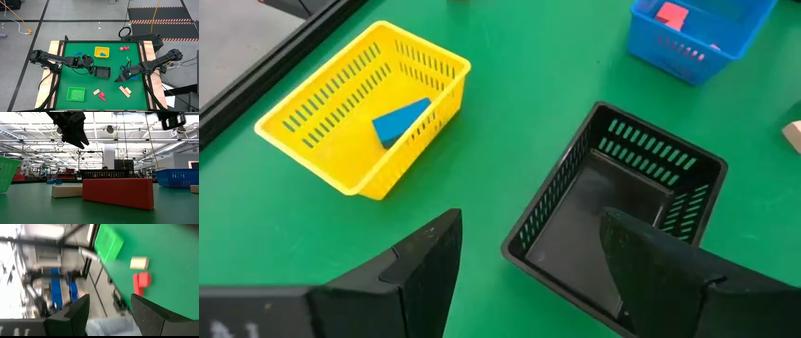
> How far is pixel 361,213 from the red block at 671,14? (in cm) Format: JSON
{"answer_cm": 40.1}
> Identify the one closer to the camera: the red block at 671,14 or pixel 512,291. Format: JSON
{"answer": "pixel 512,291"}
> Please report the distance between the lens and pixel 523,170. (in cm) Format: JSON
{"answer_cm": 28.4}
